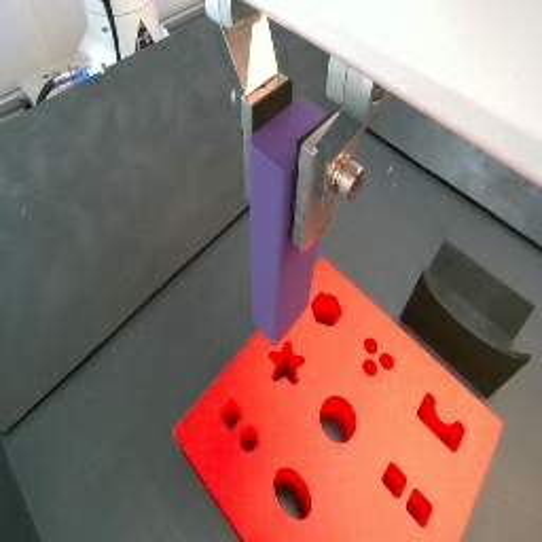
which one closer to camera, pixel (456,100) or pixel (109,373)?
=> pixel (456,100)
Looking from the camera, how much further away is pixel (60,416) than pixel (261,98)?
=> 23.8 centimetres
How far off is pixel (32,439) from whoever took this picture?
=> 35.4 centimetres
depth from camera for pixel (276,295)
=> 17.0 centimetres
What distance is pixel (68,456) from the camera at?
=> 34.7 centimetres
